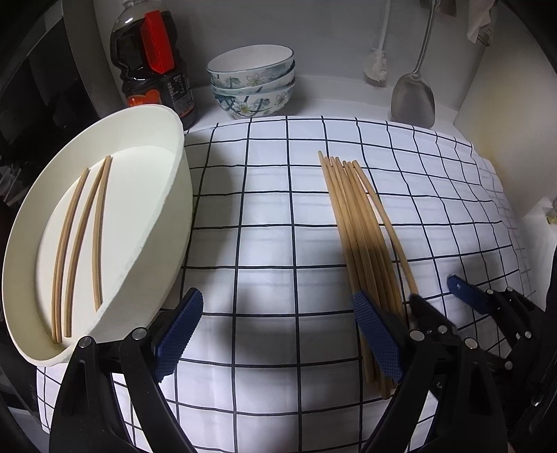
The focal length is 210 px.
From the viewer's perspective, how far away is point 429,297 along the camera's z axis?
0.15 m

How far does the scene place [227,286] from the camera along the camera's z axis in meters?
0.16

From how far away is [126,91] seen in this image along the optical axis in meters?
0.19

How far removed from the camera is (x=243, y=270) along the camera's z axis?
0.17 meters

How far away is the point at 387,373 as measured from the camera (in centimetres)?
6.6

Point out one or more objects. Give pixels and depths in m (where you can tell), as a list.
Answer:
- brush [376,66]: 0.251 m
- metal spatula [413,98]: 0.230 m
- side wall [505,122]
- checked cloth [265,216]: 0.194 m
- white basin [167,237]: 0.119 m
- dark sauce bottle [153,70]: 0.180 m

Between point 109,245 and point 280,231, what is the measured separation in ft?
0.54

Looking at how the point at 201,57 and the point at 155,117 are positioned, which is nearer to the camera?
the point at 155,117

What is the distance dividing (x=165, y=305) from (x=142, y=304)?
48 mm

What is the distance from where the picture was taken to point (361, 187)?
209 mm

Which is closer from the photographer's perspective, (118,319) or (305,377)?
(118,319)

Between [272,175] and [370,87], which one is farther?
[370,87]

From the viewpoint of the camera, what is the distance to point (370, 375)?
125mm

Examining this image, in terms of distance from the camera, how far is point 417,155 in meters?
0.24

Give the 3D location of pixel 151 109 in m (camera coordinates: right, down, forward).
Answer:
(-0.138, -0.134, 0.173)

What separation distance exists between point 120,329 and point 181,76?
29.8 cm

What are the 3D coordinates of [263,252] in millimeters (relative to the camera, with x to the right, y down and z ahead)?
(-13, 16, 177)

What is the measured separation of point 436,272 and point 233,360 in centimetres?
19.7
